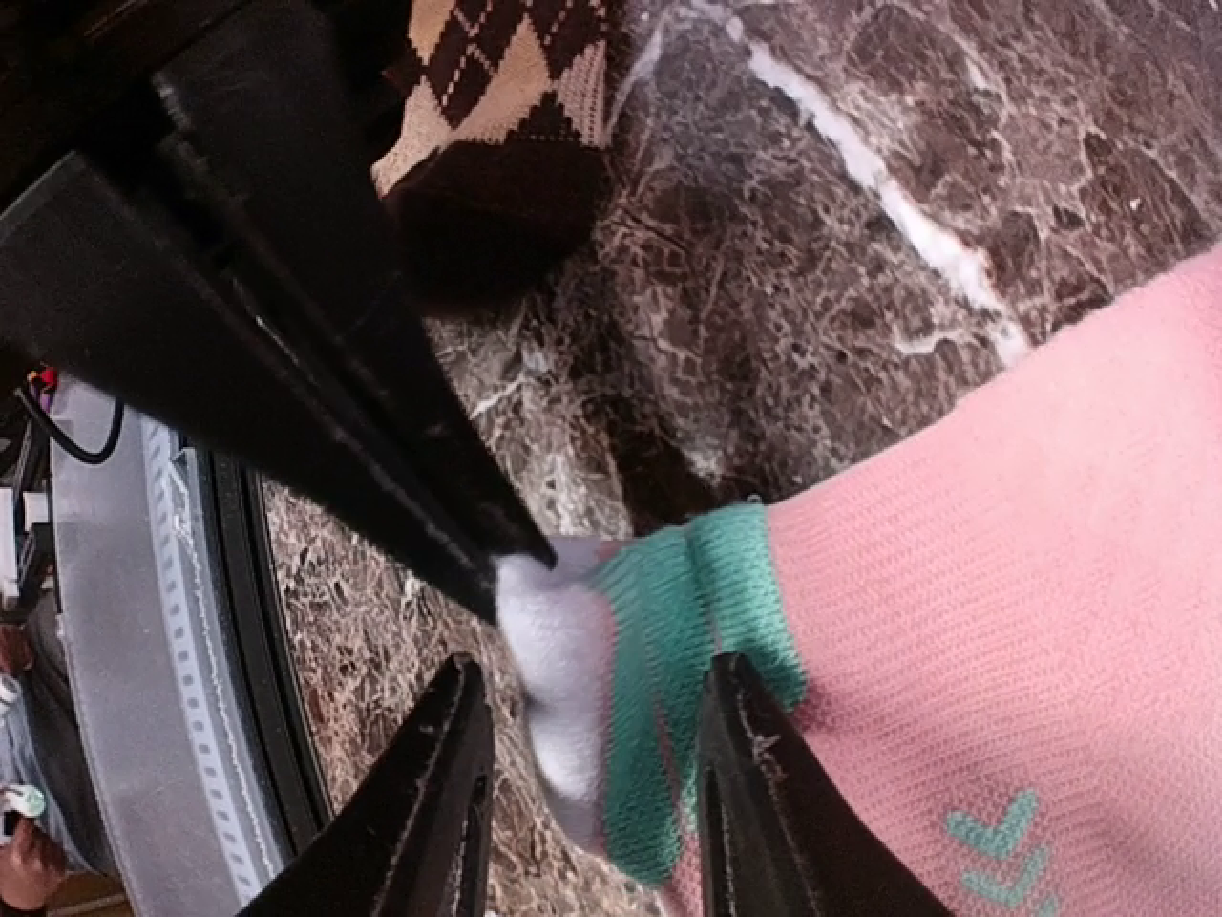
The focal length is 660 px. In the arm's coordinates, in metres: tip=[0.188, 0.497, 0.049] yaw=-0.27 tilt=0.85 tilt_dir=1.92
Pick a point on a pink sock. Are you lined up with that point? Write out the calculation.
Pink sock: at (982, 616)
Spot straight below the gripper: (600, 693)
Offset right in the image ≈ 0.045 m
Offset up in the image ≈ 0.009 m
Image right, in the arm's axes = (cos(yaw), sin(yaw)) = (cos(-0.27), sin(-0.27)) = (0.964, -0.267)
Image up, in the arm's axes = (-sin(yaw), cos(yaw)) = (0.267, 0.964)
Move = offset right × image right + offset up × image up = 0.045 × (0.964, -0.267) + 0.009 × (0.267, 0.964) = (0.046, -0.003) m
Target = tip + move = (0.188, 0.497) + (0.046, -0.003) = (0.234, 0.494) m
Distance to move = √(0.046² + (-0.003)²) = 0.046 m
Lined up (within 0.02 m)? 0.046 ≥ 0.02, so no
